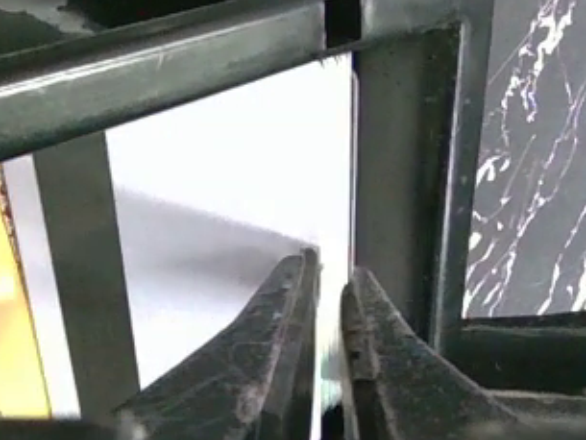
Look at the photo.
Prompt: The spot at x=425, y=24: less than 60 mm from camera? Write 1 for yes and 0 for no.
Response: 0

Prompt: what's the real distance the spot at x=243, y=114 to the spot at x=314, y=162
Response: 20 mm.

Prompt: Does the camera see the spot at x=24, y=83 from a shorter distance than the spot at x=243, y=114? Write 1 for yes and 0 for no.
Response: 1

